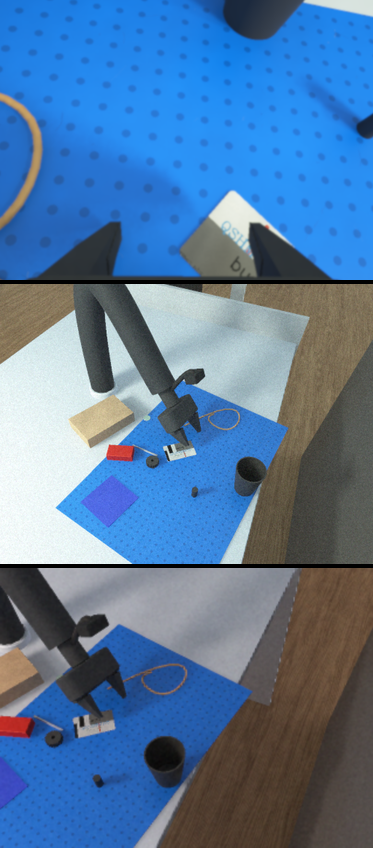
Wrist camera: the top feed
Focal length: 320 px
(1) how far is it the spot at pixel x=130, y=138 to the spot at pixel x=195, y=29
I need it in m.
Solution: approx 0.114 metres
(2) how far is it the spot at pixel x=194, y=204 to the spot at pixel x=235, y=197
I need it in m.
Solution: approx 0.028 metres
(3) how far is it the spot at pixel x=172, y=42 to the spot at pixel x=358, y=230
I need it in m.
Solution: approx 0.192 metres
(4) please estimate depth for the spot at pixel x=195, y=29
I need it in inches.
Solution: Looks like 10.3 inches.
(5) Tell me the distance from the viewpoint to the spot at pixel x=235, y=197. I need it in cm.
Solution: Around 20.9 centimetres.
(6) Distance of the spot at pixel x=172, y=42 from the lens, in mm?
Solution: Roughly 252 millimetres.
